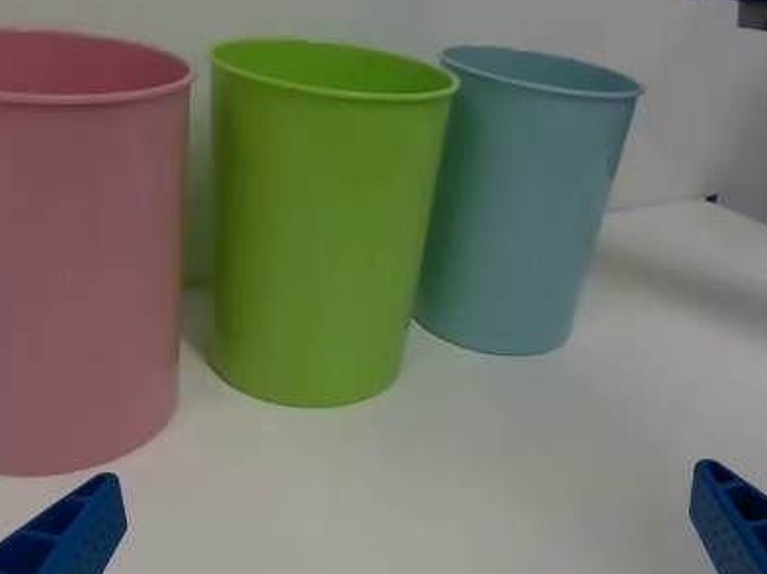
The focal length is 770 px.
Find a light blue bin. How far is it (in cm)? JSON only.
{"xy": [522, 223], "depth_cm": 54.8}
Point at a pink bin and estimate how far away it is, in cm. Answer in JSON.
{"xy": [57, 243], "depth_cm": 35.8}
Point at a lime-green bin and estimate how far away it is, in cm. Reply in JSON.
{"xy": [321, 211], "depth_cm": 43.8}
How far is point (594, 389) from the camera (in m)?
0.570
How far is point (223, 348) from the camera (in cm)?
50.9
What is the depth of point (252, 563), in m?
0.382
